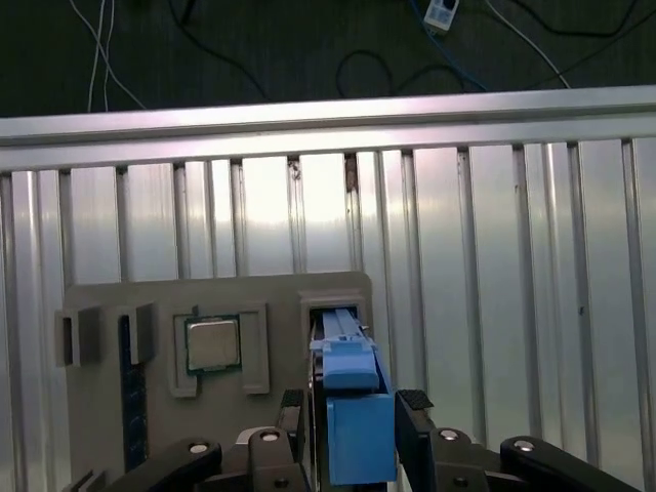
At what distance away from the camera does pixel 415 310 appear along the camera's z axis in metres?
0.286

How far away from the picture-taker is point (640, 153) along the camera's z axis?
290 millimetres

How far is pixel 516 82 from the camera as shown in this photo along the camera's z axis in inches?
45.03

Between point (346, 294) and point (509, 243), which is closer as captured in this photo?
point (346, 294)

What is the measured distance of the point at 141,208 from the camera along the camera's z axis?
11.11 inches

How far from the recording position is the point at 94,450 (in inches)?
10.61

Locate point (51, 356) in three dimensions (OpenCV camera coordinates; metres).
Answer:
(-0.190, 0.073, 0.279)

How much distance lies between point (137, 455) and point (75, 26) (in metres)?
1.281

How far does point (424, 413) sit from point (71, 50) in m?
1.375

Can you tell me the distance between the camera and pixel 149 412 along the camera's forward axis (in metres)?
0.269

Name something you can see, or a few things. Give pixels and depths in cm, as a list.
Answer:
- grey fixture (153,292): 27.1 cm
- disk (354,369): 12.8 cm
- memory stick (131,399): 25.4 cm
- processor chip (214,342): 26.3 cm

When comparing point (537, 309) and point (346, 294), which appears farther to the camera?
point (537, 309)

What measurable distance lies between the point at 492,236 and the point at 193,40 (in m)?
1.118

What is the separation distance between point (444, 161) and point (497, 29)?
1.102m

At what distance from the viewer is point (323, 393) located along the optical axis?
13.1cm

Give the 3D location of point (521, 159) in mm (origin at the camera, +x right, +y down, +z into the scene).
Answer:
(141, -66, 292)

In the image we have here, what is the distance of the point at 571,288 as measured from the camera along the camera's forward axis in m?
0.288
